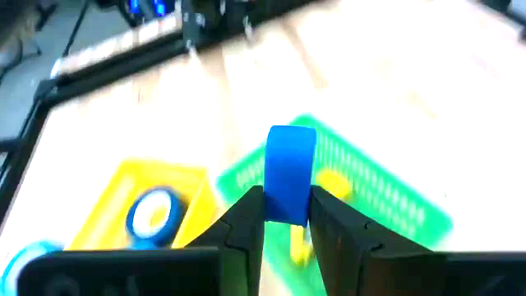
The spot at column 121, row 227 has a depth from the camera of 0.28 meters.
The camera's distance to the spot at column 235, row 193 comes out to 0.25 meters.
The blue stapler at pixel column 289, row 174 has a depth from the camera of 0.10 meters.
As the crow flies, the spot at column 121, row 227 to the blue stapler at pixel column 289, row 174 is 0.25 meters.
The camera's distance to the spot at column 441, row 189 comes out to 0.24 meters.
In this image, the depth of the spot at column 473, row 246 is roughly 0.21 meters.
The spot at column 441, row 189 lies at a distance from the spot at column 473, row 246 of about 0.05 meters.
